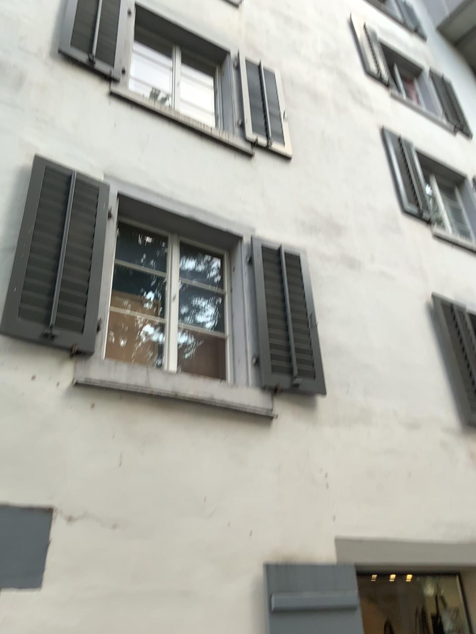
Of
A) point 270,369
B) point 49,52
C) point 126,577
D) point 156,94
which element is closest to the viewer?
point 126,577

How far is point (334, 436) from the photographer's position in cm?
397

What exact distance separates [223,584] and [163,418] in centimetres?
101

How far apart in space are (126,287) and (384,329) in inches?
93.0

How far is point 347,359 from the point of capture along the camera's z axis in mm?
4449

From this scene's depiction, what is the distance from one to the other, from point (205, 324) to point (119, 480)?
58.9 inches

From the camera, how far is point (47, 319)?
10.3 ft

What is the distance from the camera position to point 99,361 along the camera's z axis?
10.6 ft

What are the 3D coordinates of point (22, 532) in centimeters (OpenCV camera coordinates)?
(-107, 107, 262)

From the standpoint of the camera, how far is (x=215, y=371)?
4066 mm

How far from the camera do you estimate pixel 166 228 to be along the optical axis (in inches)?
167

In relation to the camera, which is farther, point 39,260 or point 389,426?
point 389,426

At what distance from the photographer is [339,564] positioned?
3.38m

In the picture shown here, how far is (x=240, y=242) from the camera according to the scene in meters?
4.42

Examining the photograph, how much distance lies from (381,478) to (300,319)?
135 cm

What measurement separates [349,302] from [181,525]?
8.50 feet

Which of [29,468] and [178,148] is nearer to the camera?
[29,468]

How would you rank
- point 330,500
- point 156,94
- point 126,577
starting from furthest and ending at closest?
point 156,94
point 330,500
point 126,577

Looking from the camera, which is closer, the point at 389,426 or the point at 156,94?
the point at 389,426

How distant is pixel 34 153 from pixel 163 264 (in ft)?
4.45

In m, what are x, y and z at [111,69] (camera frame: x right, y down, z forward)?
(-1.09, -2.10, 4.52)

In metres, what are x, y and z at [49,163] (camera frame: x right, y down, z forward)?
(-1.32, -1.06, 3.69)

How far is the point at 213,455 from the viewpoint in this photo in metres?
3.36
